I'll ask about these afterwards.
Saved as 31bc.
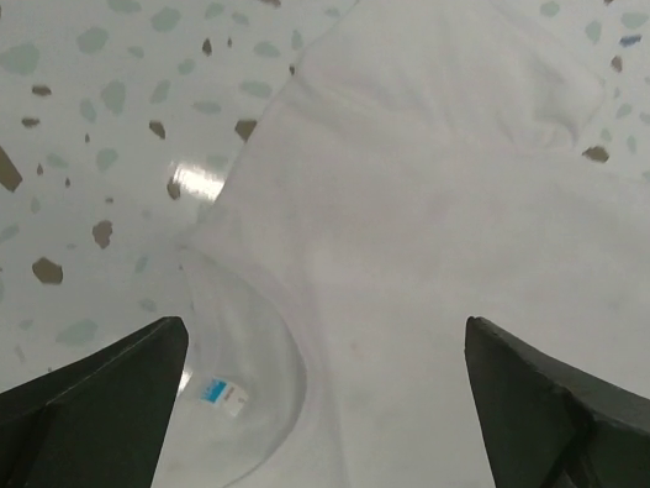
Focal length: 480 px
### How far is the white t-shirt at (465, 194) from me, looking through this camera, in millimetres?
313

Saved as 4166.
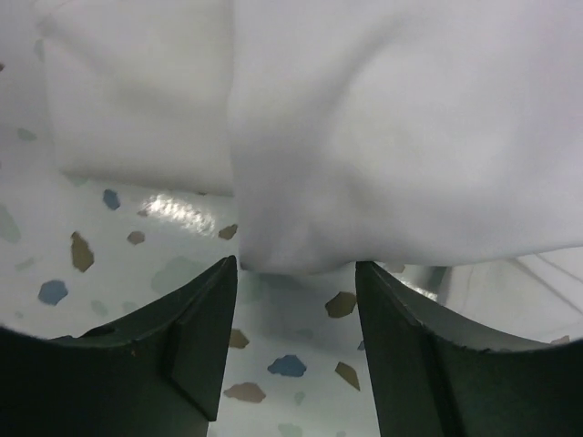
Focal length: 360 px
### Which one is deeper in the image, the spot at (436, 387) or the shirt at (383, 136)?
shirt at (383, 136)

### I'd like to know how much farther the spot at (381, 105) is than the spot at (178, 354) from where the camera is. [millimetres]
42

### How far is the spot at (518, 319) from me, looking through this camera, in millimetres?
172

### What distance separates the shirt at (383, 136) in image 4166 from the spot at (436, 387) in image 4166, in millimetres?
84

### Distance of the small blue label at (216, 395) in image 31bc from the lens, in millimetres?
300

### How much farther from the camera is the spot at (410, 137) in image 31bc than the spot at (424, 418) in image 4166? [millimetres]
240

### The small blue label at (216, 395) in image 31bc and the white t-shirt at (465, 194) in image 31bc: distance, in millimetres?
204

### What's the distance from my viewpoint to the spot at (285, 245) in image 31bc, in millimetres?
305

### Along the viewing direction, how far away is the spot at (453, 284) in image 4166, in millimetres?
169

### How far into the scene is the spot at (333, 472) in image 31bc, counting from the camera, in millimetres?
303

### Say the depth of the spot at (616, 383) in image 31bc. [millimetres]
317

